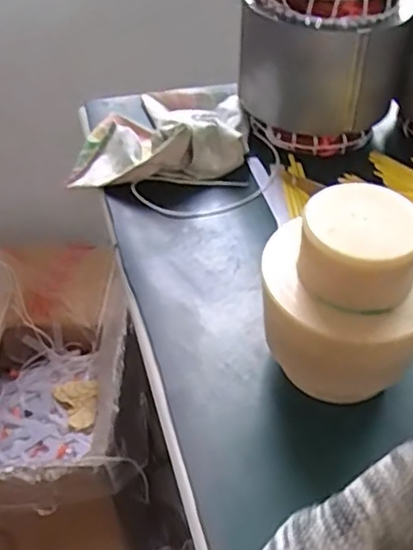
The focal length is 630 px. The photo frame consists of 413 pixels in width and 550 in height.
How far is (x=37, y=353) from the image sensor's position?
3.564 ft

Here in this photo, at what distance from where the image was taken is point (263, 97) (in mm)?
633

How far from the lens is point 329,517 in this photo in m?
0.18

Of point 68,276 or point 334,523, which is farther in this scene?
point 68,276

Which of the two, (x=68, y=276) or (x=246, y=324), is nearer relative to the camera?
(x=246, y=324)

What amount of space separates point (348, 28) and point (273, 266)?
0.838 ft

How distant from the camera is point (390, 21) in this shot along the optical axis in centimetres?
54.4

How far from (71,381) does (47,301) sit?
5.41 inches

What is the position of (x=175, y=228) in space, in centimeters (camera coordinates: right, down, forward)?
(-2.6, -3.9, 54.0)

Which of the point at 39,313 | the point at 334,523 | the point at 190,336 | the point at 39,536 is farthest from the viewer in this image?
the point at 39,313

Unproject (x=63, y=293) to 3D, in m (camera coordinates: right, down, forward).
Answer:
(-0.235, 0.031, 1.064)

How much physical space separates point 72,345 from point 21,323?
0.292 feet

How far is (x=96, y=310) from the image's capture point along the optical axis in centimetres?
106.0

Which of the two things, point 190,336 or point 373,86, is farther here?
point 373,86

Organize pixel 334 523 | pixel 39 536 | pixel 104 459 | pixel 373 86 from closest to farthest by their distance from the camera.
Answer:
pixel 334 523, pixel 373 86, pixel 104 459, pixel 39 536

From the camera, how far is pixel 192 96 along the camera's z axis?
66.1cm

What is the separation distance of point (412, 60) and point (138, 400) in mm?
507

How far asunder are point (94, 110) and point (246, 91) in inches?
6.58

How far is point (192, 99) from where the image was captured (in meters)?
0.65

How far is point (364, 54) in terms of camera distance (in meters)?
0.53

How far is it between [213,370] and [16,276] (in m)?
0.71

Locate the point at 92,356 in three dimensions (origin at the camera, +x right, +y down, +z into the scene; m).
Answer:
(-0.189, 0.137, 1.071)

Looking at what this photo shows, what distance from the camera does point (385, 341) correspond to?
34.3 cm
